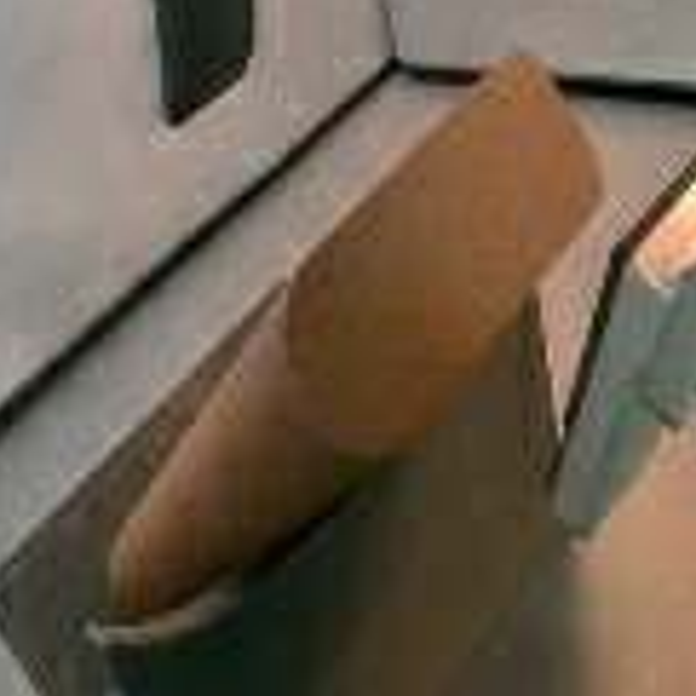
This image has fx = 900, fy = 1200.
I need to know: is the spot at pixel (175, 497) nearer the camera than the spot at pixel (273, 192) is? Yes
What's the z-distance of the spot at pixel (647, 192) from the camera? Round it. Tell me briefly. 13 inches from the camera.
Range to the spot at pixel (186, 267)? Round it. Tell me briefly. About 16 inches.
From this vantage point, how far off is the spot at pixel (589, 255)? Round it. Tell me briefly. Somewhere near 13 inches.
